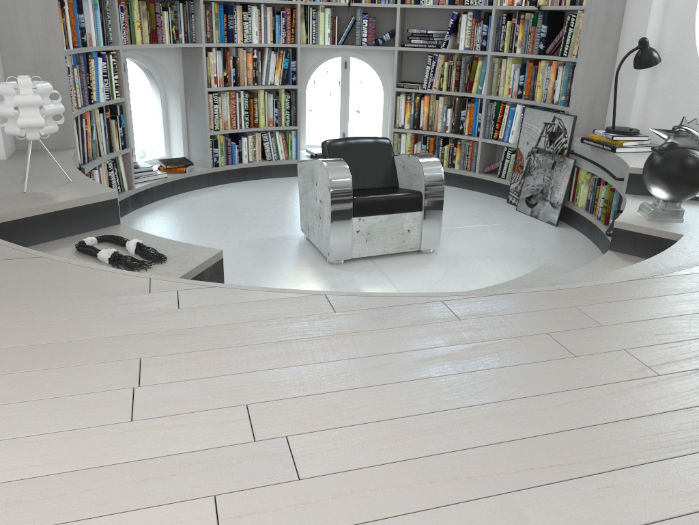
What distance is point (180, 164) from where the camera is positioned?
17.8ft

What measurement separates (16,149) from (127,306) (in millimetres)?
2540

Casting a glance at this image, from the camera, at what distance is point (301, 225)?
4.46 meters

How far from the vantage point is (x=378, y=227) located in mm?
3992

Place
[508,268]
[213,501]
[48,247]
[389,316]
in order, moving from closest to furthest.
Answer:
[213,501] → [389,316] → [48,247] → [508,268]

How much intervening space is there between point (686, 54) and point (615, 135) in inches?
30.1

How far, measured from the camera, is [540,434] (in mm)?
1288

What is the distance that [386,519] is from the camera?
1.05 metres

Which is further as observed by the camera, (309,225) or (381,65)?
(381,65)

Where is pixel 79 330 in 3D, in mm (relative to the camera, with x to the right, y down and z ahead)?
(-737, 235, 1651)

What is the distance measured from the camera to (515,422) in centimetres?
133

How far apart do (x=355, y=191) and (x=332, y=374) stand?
2789 mm

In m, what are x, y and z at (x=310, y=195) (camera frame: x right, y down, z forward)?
(-0.27, -0.34, 4.17)

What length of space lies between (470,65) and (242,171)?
7.82ft

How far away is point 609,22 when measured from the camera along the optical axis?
462cm

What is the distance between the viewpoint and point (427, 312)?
5.96 feet

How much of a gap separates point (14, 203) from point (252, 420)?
6.56ft

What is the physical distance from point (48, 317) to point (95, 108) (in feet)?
10.0

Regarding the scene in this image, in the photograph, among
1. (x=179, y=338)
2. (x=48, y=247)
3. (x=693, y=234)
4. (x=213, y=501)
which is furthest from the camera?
(x=693, y=234)

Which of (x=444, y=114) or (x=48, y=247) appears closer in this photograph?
(x=48, y=247)

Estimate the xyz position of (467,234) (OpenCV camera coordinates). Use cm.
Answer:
(90, -8, 464)

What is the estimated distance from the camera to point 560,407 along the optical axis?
138cm

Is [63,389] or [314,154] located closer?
[63,389]
